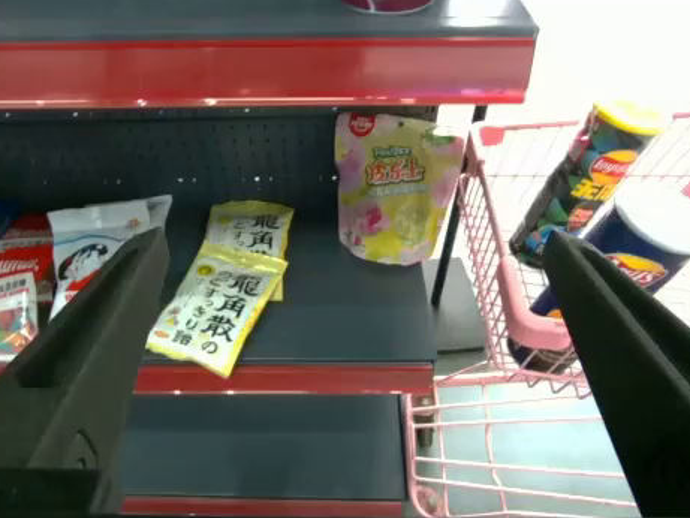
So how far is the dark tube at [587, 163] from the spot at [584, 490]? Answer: 766 mm
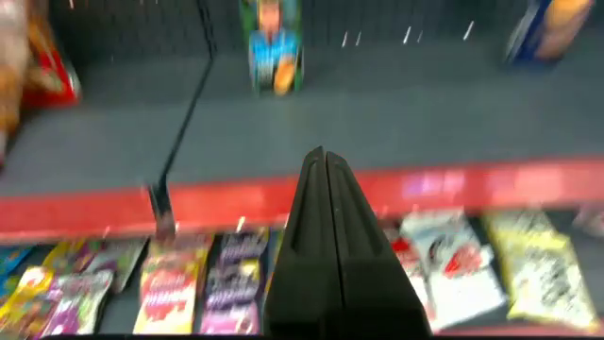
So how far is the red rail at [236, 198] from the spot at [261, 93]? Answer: 166 mm
